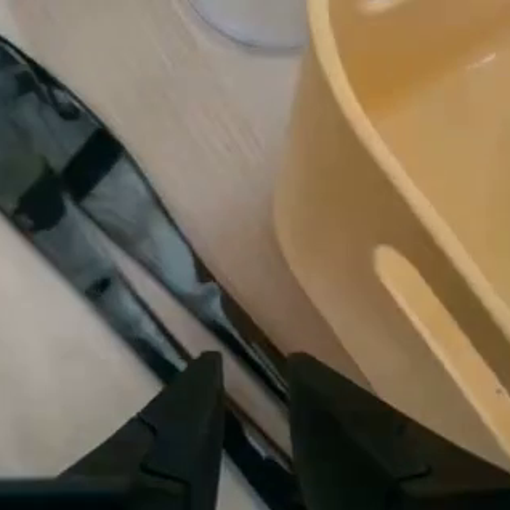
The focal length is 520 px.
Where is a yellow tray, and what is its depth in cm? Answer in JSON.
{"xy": [481, 231], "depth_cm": 15.8}
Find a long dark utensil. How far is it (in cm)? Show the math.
Position in the image: (111, 191)
Edges: (97, 223), (146, 182)
Apparent size = √((146 − 97)² + (223 − 182)²) = 64 px
Real size ≈ 1.9 cm
Distance = focal length × real size ÷ apparent size = 520 × 1.9 ÷ 64 = 15.4 cm
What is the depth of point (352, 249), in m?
0.105
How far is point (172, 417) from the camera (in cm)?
7.4
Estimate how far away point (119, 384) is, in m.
0.137
